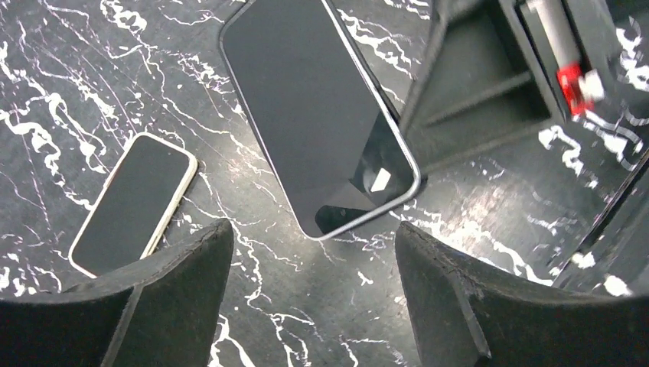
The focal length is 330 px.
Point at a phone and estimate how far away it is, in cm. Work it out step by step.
Pixel: (339, 157)
Edges: (255, 135), (374, 79)
Size in pixels = sqrt((374 - 255)^2 + (135 - 79)^2) = 132 px
Actual size: about 7.6 cm
Depth = focal length * actual size / size in pixels = 330 * 7.6 / 132 = 19.0 cm
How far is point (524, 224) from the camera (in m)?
0.30
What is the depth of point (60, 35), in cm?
38.9
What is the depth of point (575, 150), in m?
0.31
